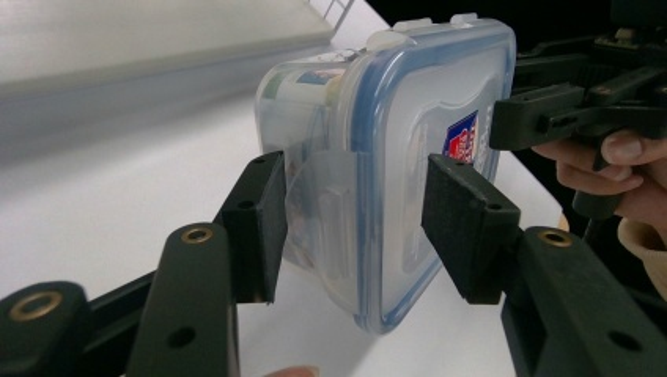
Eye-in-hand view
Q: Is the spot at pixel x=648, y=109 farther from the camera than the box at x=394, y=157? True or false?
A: true
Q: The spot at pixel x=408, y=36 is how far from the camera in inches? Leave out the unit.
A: 4.1
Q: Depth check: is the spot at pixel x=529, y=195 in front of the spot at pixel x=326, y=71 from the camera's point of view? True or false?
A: false
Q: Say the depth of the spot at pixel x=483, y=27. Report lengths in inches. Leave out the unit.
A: 5.6
